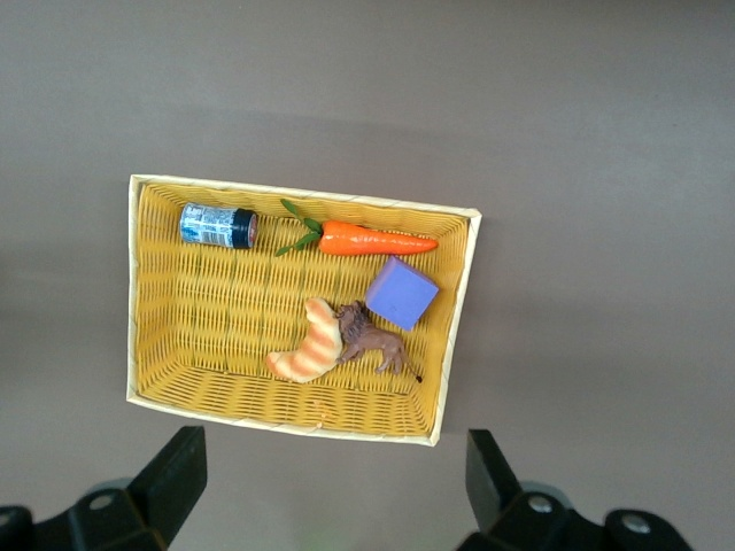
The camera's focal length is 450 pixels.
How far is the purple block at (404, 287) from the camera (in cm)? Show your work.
Actual span ≈ 6.5 cm
Edge pixels: (385, 317), (416, 270)
Span in the image = √((416 - 385)² + (317 - 270)²) = 56 px
Depth = focal length × actual span / span in the image = 450 × 6.5 / 56 = 52.2 cm
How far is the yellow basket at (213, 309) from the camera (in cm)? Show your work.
Actual span ≈ 38.3 cm
Edge pixels: (129, 293), (456, 329)
Span in the image = √((456 - 129)² + (329 - 293)²) = 329 px
Depth = focal length × actual span / span in the image = 450 × 38.3 / 329 = 52.4 cm
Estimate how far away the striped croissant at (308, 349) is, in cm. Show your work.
Actual span ≈ 10.3 cm
Edge pixels: (288, 378), (333, 314)
Span in the image = √((333 - 288)² + (378 - 314)²) = 78 px
Depth = focal length × actual span / span in the image = 450 × 10.3 / 78 = 59.4 cm
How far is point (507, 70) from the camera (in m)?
0.522
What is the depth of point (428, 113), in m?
0.532
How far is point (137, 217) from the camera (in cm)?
49.8
